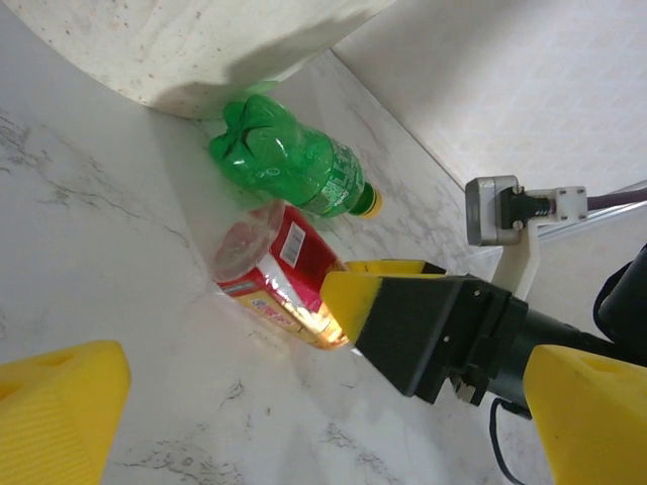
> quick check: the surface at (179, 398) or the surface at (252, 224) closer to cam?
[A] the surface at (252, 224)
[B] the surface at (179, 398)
[B] the surface at (179, 398)
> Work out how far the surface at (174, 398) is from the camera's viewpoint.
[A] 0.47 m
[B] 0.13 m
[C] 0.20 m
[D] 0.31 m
[C] 0.20 m
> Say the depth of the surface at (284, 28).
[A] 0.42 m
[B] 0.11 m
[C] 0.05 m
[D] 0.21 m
[D] 0.21 m
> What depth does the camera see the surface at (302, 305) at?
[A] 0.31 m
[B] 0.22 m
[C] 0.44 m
[B] 0.22 m
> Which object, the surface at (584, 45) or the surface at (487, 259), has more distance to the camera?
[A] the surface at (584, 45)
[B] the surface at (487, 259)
[B] the surface at (487, 259)
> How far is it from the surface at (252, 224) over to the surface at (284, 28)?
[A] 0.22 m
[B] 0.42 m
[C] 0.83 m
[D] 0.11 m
[D] 0.11 m
